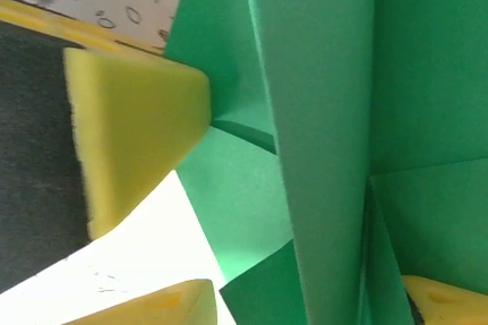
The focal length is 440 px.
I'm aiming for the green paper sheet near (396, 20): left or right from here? Right, as far as I can tell.
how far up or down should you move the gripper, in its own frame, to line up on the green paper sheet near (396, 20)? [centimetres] Move 5.3 centimetres up.
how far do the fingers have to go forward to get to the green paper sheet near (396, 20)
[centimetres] 2.1 centimetres more.
